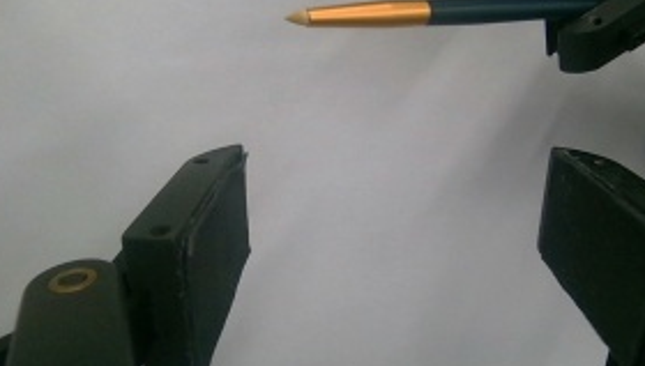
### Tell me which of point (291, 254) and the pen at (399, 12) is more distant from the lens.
point (291, 254)

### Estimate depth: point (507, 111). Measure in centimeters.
25.4

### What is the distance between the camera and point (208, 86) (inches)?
7.7

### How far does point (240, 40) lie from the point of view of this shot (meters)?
0.209

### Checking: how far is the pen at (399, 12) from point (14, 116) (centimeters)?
12.5

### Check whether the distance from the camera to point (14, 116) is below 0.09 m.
no

